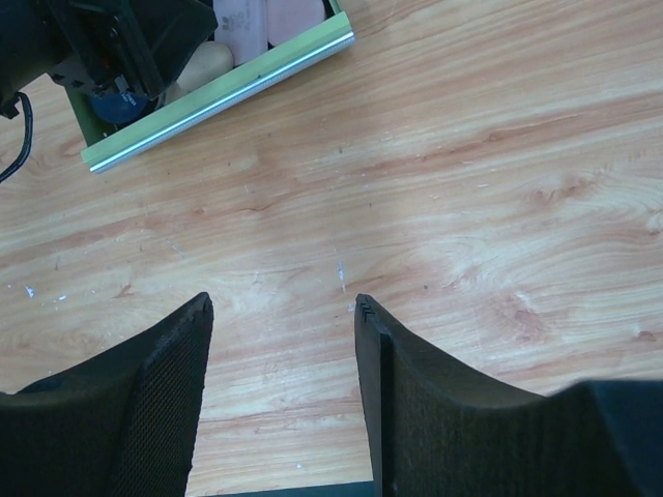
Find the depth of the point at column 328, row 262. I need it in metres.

0.386 m

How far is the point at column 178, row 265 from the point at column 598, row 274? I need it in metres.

0.351 m

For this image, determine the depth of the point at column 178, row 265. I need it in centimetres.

41.3 cm

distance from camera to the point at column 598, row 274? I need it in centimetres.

34.7 cm

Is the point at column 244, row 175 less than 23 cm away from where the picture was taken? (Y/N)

N

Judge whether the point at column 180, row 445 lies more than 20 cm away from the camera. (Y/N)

N

